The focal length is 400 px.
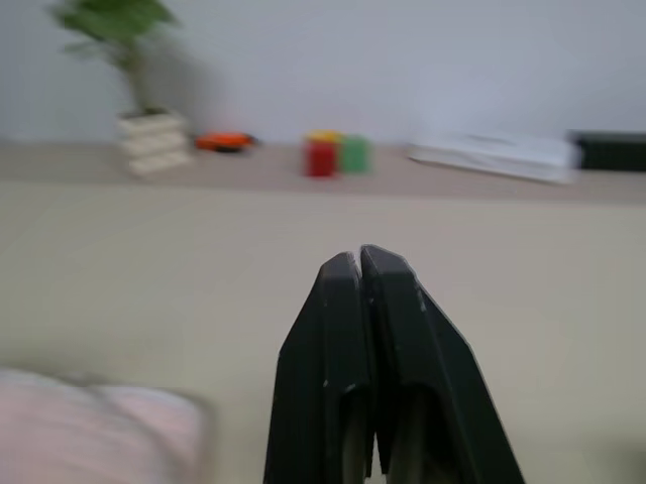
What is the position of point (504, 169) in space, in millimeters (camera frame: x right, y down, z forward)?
(233, -90, 497)

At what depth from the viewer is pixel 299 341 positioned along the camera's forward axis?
6.8 centimetres

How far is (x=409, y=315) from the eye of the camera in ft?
0.218

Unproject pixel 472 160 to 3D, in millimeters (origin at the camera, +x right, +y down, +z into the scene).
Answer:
(200, -105, 512)

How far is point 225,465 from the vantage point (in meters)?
0.195

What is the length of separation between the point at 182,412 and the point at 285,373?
0.186m

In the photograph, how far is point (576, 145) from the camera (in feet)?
1.624

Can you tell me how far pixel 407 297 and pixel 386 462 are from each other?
1.10 inches

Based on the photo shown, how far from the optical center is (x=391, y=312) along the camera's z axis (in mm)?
67

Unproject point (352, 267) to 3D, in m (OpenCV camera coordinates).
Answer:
(0.007, 0.005, 0.083)

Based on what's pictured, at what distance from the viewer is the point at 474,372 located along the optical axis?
6.2cm

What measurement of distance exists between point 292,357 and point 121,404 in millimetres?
194

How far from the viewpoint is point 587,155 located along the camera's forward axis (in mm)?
494

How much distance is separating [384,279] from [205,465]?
17.1cm

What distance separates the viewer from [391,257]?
0.085 meters

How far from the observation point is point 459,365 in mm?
62

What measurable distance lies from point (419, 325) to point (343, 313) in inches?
0.49
